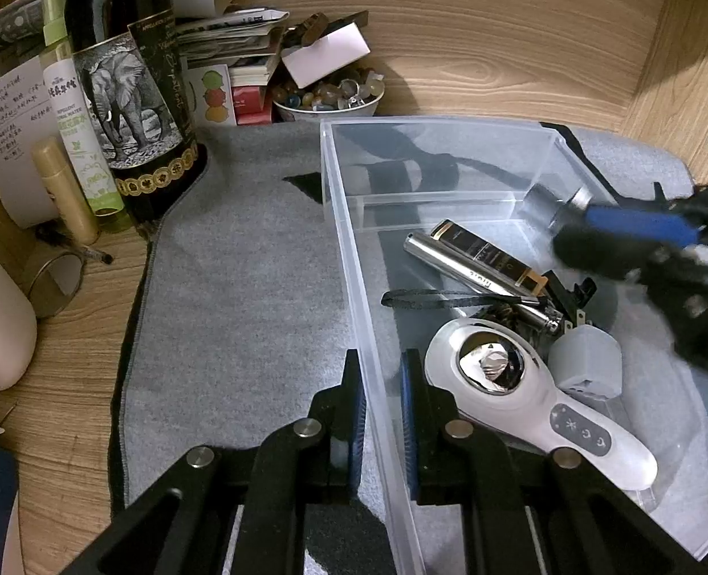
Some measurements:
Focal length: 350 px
**Question:** Relative to the camera, is the black-gold box at (492,249) nearer than the grey plug at (586,361)?
**Answer:** No

**Question:** Depth estimate for the wine bottle at (130,64), please.
**Answer:** 0.133 metres

**Question:** From the camera, how far is the silver tube at (472,269)?
**Answer:** 0.191 metres

**Question:** What distance separates the grey mat at (238,269) from the camera?
**Answer:** 0.212 metres

**Question:** I'd like the distance from the camera to point (138,347).
**Answer:** 0.179 metres

